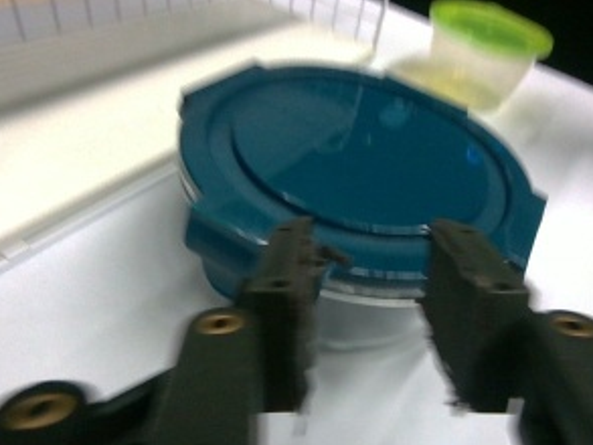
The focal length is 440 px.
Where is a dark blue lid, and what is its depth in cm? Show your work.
Location: (357, 150)
Edges: (184, 180), (528, 183)
Apparent size = sqrt((528 - 184)**2 + (183 - 180)**2) = 344 px
True size ~ 14.0 cm
Distance = focal length * true size / apparent size = 440 * 14.0 / 344 = 17.9 cm
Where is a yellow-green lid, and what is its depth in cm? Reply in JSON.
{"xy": [494, 27], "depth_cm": 39.0}
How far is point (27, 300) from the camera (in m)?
0.179
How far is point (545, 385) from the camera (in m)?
0.065
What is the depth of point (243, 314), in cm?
7.2
